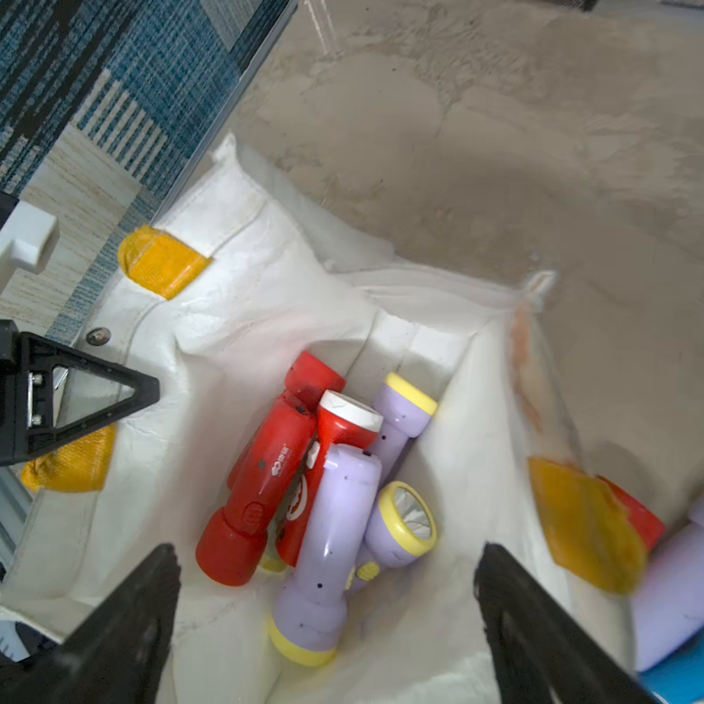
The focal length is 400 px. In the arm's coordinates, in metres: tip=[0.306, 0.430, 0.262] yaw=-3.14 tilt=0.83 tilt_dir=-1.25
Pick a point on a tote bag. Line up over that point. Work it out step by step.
Tote bag: pixel (259, 291)
Spot straight below the gripper: (419, 520)
Offset right in the picture ≈ -0.079 m
Offset up in the picture ≈ 0.123 m
Picture right, in the arm's axes = (cos(yaw), sin(yaw)) = (cos(-3.14), sin(-3.14)) = (-1.000, -0.002)
Picture up, in the arm's axes = (-sin(yaw), cos(yaw)) = (0.002, -1.000)
Move = offset right × picture right + offset up × picture up = -0.079 × (-1.000, -0.002) + 0.123 × (0.002, -1.000) = (0.079, -0.123) m
Goal = tip + move = (0.306, 0.430) + (0.079, -0.123) = (0.385, 0.307) m
Length of the move = √(0.079² + (-0.123)²) = 0.146 m
Lined up to begin with (within 0.02 m)? 0.146 ≥ 0.02, so no
